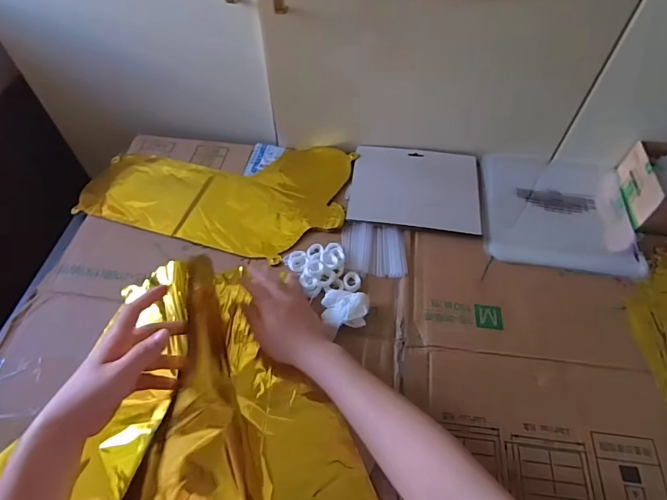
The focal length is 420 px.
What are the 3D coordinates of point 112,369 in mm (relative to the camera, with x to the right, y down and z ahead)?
(-184, 100, 350)

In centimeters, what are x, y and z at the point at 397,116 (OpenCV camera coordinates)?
(10.4, -21.7, 68.1)

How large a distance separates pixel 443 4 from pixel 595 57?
0.21 metres

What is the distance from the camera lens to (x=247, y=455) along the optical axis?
43.0cm

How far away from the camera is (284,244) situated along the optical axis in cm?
59.7

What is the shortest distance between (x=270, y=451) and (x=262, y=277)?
197 millimetres

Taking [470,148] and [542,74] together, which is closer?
[542,74]

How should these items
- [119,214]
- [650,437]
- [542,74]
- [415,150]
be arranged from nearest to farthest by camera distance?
1. [650,437]
2. [542,74]
3. [119,214]
4. [415,150]

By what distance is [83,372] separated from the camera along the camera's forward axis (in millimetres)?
358

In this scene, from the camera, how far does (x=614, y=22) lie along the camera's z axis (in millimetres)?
521

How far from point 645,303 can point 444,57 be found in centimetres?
43.2

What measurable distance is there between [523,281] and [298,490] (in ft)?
1.27

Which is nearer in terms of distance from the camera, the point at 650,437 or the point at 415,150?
the point at 650,437

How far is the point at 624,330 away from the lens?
20.97 inches

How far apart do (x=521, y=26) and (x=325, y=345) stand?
46.4cm

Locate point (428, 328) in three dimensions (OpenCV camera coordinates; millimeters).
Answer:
(120, 98, 529)

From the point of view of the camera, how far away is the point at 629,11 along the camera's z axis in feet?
1.68

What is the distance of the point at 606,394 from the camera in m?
0.49

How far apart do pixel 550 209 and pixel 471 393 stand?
1.063 feet

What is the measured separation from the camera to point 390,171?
67.2 cm

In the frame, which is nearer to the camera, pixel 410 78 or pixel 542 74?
pixel 542 74

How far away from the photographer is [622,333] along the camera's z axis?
53.2 cm

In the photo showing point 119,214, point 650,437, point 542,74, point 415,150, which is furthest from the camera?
point 415,150
